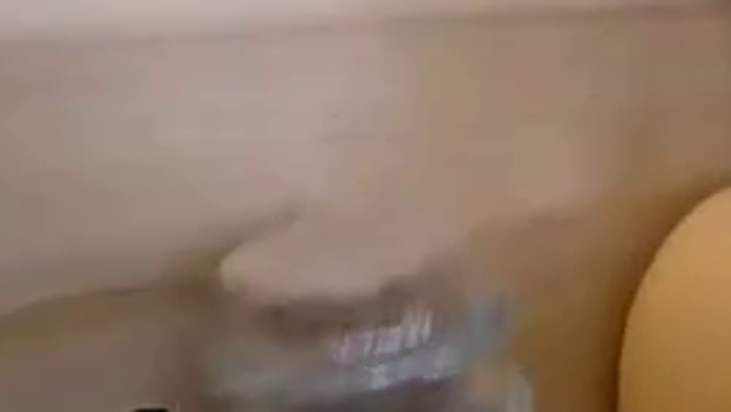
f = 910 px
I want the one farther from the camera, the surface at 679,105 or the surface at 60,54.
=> the surface at 679,105
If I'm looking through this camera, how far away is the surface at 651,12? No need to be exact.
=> 16 cm
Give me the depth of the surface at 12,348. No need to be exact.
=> 11 cm
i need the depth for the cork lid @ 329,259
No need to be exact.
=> 11 cm
